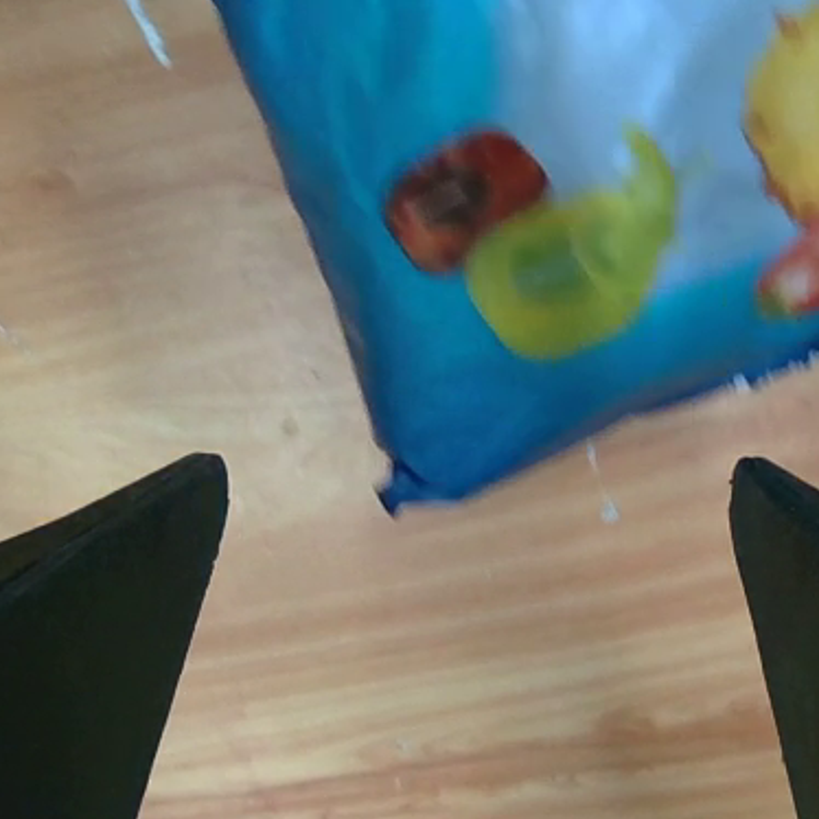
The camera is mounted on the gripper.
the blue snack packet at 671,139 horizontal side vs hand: right
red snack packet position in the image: No red snack packet visible.
